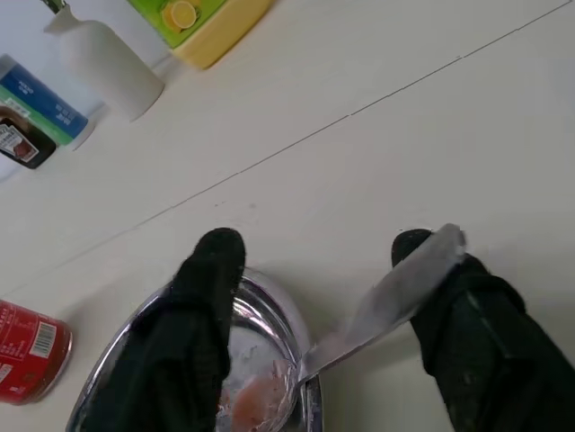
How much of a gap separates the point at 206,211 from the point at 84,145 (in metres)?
0.420

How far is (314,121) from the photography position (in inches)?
9.97

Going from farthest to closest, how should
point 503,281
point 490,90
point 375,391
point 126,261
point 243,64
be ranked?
point 243,64, point 126,261, point 490,90, point 375,391, point 503,281

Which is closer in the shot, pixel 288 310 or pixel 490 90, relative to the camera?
pixel 288 310

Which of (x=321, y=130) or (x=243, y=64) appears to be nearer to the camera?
(x=321, y=130)

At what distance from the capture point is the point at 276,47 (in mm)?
368

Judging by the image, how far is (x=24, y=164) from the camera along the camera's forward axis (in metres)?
0.651

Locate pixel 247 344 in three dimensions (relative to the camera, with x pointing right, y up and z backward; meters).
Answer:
(-0.016, -0.059, -0.162)

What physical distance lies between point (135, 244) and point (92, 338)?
7.9 cm

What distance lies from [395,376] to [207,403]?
7.6 cm

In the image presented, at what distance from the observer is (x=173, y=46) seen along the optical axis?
1.352 feet

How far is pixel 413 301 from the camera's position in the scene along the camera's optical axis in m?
0.074

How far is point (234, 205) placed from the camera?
248 millimetres

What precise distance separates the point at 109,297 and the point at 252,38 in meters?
0.329

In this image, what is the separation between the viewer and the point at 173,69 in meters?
0.528

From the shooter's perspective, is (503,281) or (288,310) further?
(288,310)

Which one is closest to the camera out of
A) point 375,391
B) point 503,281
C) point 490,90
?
point 503,281

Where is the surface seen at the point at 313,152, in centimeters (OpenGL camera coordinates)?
(2.0, 4.2, -23.3)

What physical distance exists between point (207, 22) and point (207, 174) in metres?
0.215

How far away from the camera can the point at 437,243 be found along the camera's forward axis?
0.075 m

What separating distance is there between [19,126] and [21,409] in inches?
21.42

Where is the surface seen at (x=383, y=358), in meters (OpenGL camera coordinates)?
(0.037, -0.052, -0.130)

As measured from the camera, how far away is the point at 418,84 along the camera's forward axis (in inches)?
8.46
